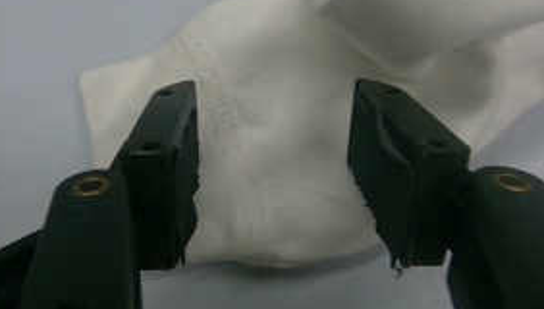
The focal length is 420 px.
Prompt: Roughly how much farther back than point (70, 257) is point (8, 85) in centimeters?
Response: about 6 centimeters

Prompt: Tell me how far into the scene the cuff located at (271, 149) sits, measured from the camera. (Unit: centimeters)
Response: about 10 centimeters

Prompt: If I drew a straight line from the cuff located at (271, 149) to point (56, 103), how long would it be in centimeters?
Response: about 7 centimeters

Prompt: Which is nearer to us in this shot, point (166, 226) or point (242, 78)?
Response: point (166, 226)

Prompt: Which one's further back, point (184, 180) or point (56, 103)?
Response: point (56, 103)

Prompt: Give me the range from the camera to point (37, 159). (Unit: centimeters)
Response: about 11 centimeters

